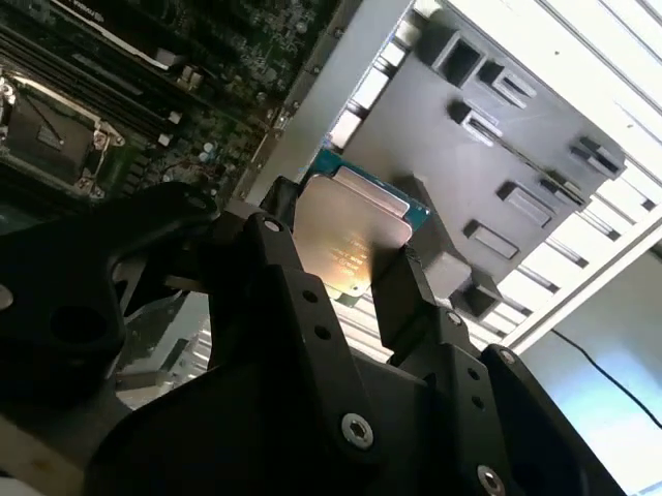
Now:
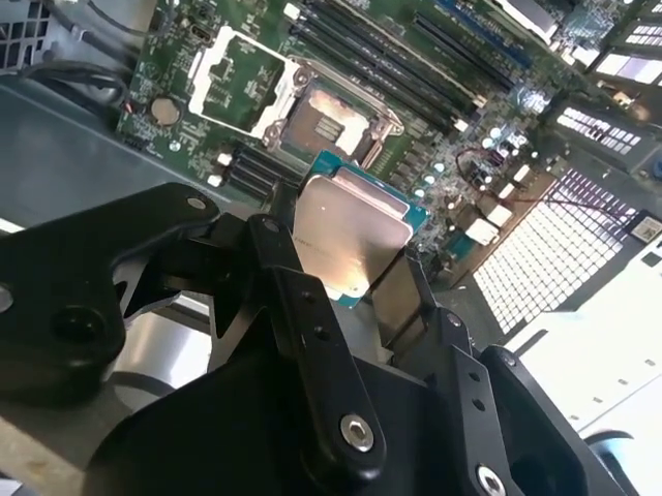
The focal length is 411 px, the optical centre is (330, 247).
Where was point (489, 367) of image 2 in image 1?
on the gripper
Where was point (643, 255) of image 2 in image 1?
hidden
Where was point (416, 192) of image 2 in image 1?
hidden
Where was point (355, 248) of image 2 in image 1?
moved
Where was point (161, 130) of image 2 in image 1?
out of view
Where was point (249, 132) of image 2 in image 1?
out of view
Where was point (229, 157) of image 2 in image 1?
out of view
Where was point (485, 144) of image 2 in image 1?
[202, 157]
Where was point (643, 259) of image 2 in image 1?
hidden
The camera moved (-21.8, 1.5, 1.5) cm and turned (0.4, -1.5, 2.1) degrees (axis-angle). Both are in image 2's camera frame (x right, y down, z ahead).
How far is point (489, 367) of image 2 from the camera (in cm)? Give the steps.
In image 1: it moves with the camera, so can't triangulate
Depth by eye ≈ 10.9 cm
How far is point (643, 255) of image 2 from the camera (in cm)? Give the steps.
In image 1: hidden, so can't triangulate
Depth by eye ≈ 20.8 cm
